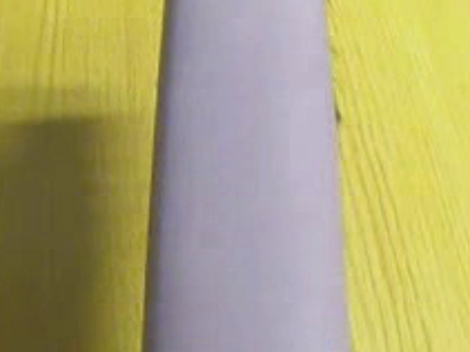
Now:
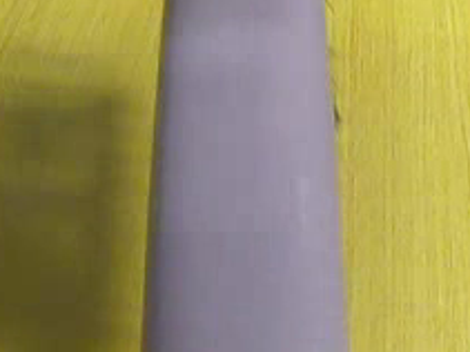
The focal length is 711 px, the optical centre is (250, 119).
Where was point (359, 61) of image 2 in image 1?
hidden
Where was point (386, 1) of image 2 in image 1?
hidden
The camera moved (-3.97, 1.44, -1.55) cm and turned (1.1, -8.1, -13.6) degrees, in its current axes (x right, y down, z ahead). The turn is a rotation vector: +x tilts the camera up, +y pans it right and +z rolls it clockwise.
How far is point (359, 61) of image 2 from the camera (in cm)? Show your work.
Same point in image 1: hidden, so can't triangulate
Estimated depth ≈ 31.6 cm
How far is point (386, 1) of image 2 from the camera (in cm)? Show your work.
Same point in image 1: hidden, so can't triangulate
Estimated depth ≈ 34.1 cm
